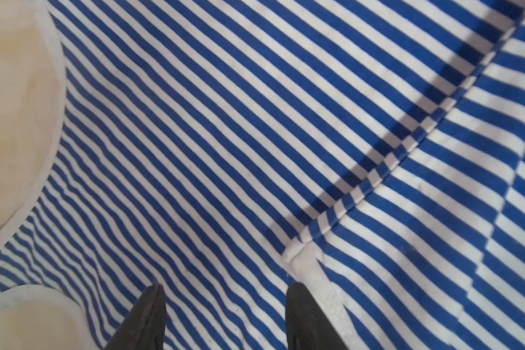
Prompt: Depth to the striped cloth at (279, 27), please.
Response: approx. 14.6 cm

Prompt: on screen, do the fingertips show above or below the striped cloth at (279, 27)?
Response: below

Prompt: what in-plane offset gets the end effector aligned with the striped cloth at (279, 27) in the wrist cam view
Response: right by 3.2 cm; up by 6.9 cm

